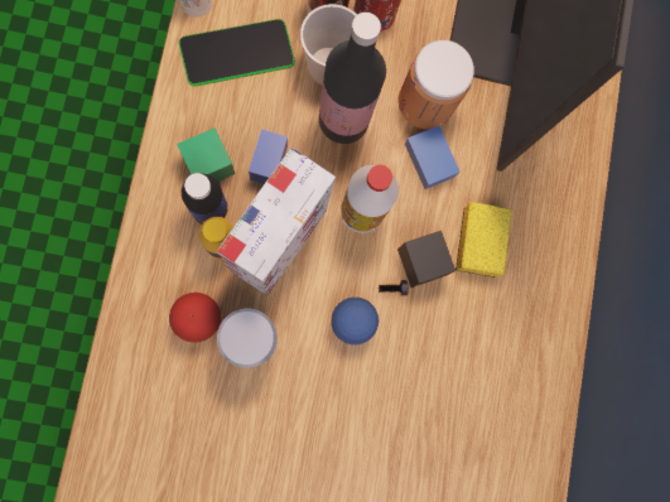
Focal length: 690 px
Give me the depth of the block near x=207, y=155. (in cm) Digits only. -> 96.0
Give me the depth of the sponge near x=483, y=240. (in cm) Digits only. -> 98.6
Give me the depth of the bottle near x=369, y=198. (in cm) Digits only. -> 85.3
